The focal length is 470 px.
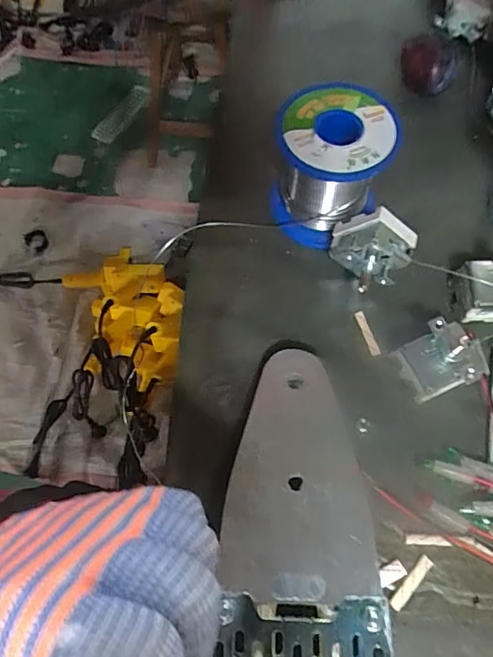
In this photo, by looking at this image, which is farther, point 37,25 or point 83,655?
point 37,25

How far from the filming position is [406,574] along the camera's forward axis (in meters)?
0.221

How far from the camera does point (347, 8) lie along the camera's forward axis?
0.379 meters

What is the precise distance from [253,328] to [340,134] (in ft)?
0.377

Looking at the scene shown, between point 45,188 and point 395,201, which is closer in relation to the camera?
point 395,201

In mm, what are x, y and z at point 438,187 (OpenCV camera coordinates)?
(131, -96, 319)

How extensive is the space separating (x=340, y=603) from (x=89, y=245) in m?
1.187

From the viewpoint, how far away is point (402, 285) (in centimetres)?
28.0

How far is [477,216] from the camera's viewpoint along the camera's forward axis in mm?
302

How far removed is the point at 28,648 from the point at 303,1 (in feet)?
1.523

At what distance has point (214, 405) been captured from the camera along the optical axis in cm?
25.4

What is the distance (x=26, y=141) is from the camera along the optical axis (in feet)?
4.638

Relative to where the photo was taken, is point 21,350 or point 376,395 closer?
point 376,395

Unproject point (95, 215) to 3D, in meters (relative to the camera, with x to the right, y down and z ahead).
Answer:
(-0.405, -0.303, 1.259)

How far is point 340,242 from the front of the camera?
269 mm

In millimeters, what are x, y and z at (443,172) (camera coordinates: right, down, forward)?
(138, -109, 328)

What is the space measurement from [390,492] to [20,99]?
167.9 cm

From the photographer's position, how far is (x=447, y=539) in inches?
8.98

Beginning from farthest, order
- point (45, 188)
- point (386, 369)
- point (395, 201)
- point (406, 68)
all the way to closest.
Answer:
1. point (45, 188)
2. point (406, 68)
3. point (395, 201)
4. point (386, 369)

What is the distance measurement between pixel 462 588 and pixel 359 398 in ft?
0.327

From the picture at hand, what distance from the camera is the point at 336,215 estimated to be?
0.277 m

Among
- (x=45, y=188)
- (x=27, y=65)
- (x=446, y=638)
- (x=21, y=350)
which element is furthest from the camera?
(x=27, y=65)

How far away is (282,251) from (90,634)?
22.4cm
